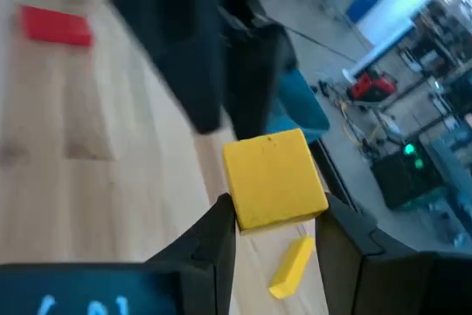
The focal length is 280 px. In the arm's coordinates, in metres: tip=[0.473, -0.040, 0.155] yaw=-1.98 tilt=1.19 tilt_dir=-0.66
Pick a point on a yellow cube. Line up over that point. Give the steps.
Yellow cube: pixel (274, 178)
Spot straight below the gripper: (268, 206)
Offset right in the image ≈ -0.010 m (measured in the arm's xy plane; from this camera angle, the point appears right of the landing spot)
Offset up in the image ≈ -0.001 m
Image right, in the arm's axes = (cos(yaw), sin(yaw)) = (cos(-1.98), sin(-1.98)) = (-0.398, -0.917)
Image up, in the arm's axes = (-sin(yaw), cos(yaw)) = (0.917, -0.398)
Move = offset right × image right + offset up × image up = -0.010 × (-0.398, -0.917) + (-0.001) × (0.917, -0.398) = (0.003, 0.010) m
New position = tip + move = (0.473, -0.040) + (0.003, 0.010) = (0.476, -0.030) m
Length of the move = √(0.003² + 0.010²) = 0.010 m
Lined up to begin with (within 0.02 m)? 0.010 < 0.02, so yes
